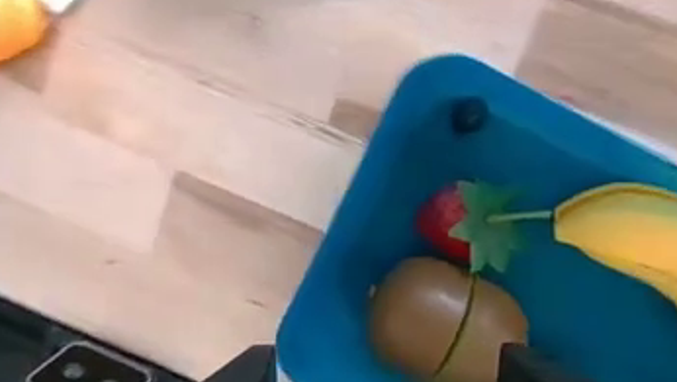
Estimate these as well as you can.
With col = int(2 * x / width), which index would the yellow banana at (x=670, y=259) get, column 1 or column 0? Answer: Column 1
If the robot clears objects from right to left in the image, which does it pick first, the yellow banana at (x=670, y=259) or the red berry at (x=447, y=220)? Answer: The yellow banana
